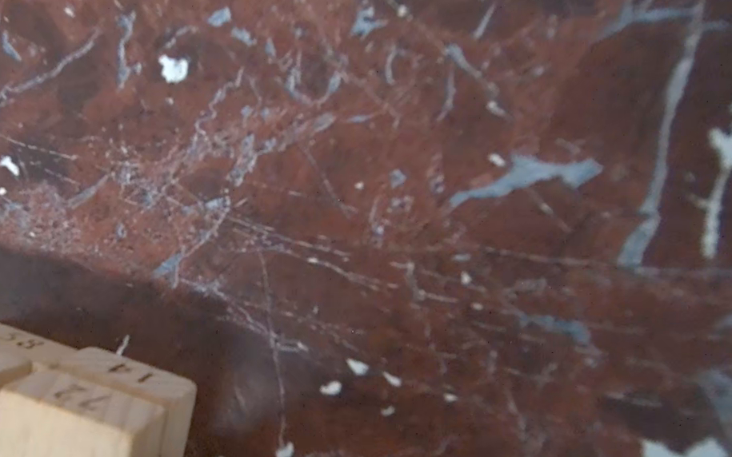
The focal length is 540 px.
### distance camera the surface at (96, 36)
4.1 in from the camera.

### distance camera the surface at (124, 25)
4.1 in from the camera.

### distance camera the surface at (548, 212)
4.1 in from the camera.

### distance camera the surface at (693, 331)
4.0 in from the camera.

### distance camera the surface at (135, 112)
4.1 in from the camera.

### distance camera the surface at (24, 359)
3.4 in from the camera.

